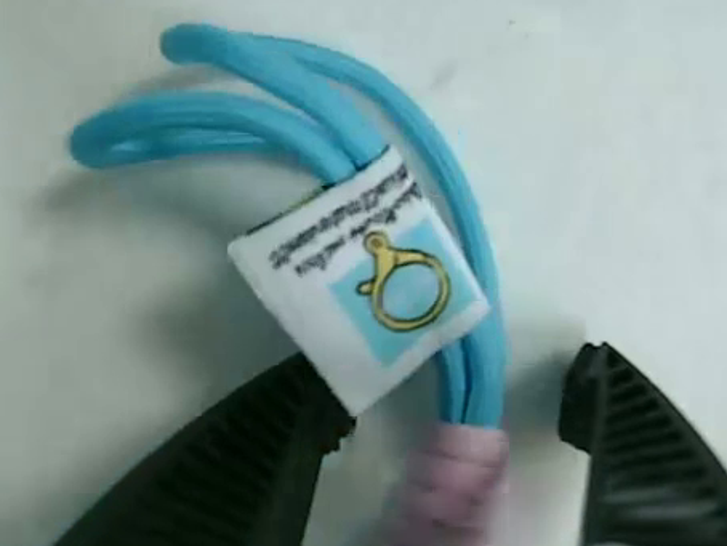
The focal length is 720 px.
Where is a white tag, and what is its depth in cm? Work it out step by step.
Location: (361, 271)
Opposite edges: (311, 201), (421, 362)
Span in the image = √((421 - 311)² + (362 - 201)²) = 195 px
Physical span ≈ 3.3 cm
Depth = focal length × physical span / span in the image = 720 × 3.3 / 195 = 12.2 cm
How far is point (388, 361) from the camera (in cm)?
12.0
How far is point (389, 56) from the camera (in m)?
0.15
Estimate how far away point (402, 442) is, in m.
0.14
